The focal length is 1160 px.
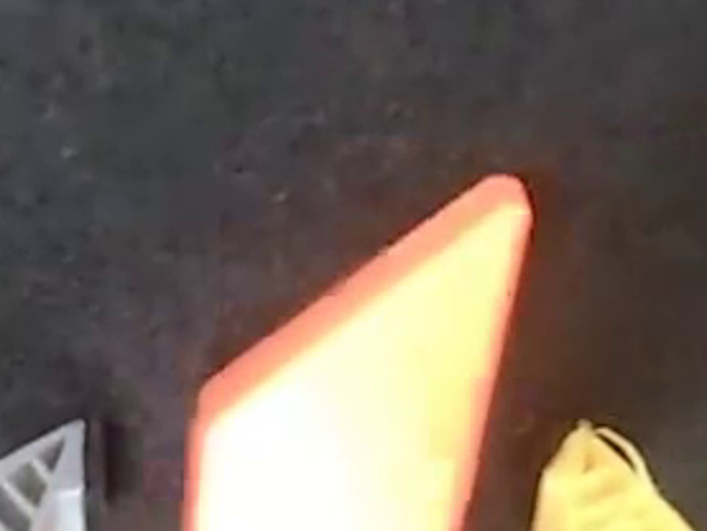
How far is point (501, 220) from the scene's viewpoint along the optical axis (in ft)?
0.354

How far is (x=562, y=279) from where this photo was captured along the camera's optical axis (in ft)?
0.377

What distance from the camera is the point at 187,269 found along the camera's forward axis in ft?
0.355

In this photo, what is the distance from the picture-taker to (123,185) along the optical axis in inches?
4.08

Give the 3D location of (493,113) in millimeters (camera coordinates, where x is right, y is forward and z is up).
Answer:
(12, 106, 13)

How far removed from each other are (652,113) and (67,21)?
52 mm

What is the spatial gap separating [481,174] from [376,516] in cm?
3.5

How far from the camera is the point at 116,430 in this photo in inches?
4.52

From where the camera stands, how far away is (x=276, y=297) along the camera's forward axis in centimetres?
11.1

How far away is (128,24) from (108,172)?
1.4 cm

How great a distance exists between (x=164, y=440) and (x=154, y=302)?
0.016 m

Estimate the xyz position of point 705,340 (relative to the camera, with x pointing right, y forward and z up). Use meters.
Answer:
(0.034, 0.120, -0.007)

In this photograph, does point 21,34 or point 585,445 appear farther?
point 585,445

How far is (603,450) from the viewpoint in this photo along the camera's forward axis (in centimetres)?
12.0

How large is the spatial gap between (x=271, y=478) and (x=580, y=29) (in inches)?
1.93

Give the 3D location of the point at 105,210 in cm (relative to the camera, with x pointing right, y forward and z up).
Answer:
(-2.2, 10.4, 0.5)

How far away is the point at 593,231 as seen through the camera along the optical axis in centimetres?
11.3

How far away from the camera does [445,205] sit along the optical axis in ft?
0.359

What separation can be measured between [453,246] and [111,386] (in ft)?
0.117
